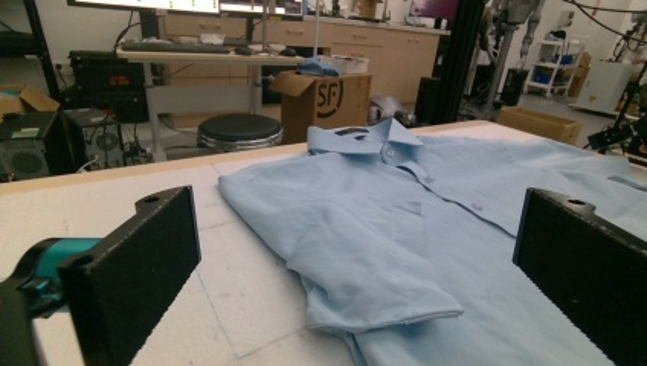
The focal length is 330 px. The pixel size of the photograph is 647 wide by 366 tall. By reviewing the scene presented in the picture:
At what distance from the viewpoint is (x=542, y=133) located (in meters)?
2.058

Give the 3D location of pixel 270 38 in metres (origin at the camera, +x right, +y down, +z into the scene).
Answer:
(-0.405, -1.097, 2.520)

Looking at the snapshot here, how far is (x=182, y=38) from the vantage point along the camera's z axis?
170.8 cm

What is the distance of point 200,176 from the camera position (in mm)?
366

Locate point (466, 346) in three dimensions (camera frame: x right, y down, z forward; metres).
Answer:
(0.082, 0.095, 0.190)

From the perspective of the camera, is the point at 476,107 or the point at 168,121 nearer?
the point at 168,121

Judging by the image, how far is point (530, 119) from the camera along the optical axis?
6.917 feet

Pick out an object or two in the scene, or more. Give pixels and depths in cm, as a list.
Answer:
- stool [238,133]: 119.0 cm
- cardboard box [325,99]: 188.2 cm
- light blue shirt [428,206]: 33.8 cm
- white-covered desk [98,206]: 29.6 cm

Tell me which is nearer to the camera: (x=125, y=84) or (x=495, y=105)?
(x=125, y=84)

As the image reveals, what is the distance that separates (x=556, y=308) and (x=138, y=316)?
0.258m

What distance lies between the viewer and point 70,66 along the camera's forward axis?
230.1 cm

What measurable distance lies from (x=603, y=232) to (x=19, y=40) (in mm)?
3073

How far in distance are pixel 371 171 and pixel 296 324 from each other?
0.759 feet

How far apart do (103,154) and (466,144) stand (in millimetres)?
1545

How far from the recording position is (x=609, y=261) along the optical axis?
0.216 feet

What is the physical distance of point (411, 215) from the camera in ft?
1.015

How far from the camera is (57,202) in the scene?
29.8 cm

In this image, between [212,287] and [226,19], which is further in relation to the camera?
[226,19]
